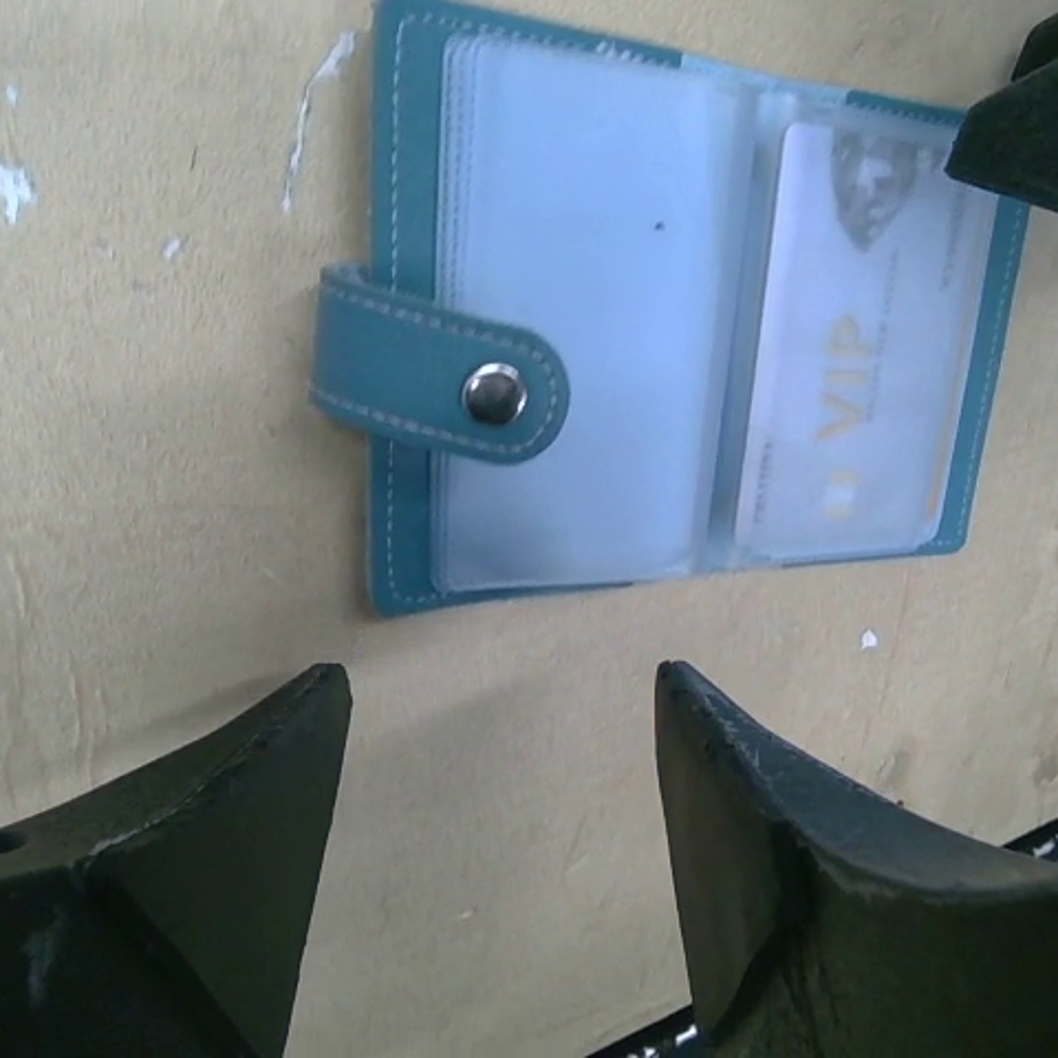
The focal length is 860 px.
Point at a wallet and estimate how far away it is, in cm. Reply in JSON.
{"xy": [671, 325], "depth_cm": 16.6}
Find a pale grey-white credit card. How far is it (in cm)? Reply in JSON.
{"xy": [880, 241], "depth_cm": 17.9}
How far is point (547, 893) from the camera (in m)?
0.208
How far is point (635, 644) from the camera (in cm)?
19.8
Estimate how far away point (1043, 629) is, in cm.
26.1
